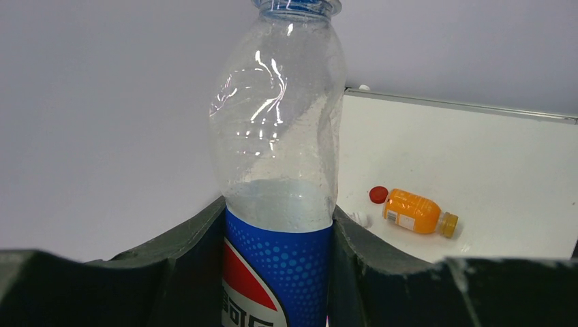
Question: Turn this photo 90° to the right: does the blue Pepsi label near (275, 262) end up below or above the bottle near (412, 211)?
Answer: above

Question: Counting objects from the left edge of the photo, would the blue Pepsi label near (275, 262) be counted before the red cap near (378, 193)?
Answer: yes

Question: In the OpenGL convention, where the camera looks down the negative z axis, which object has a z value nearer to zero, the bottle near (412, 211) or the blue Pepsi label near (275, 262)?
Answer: the blue Pepsi label

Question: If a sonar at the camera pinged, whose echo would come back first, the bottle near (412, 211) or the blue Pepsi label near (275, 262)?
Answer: the blue Pepsi label

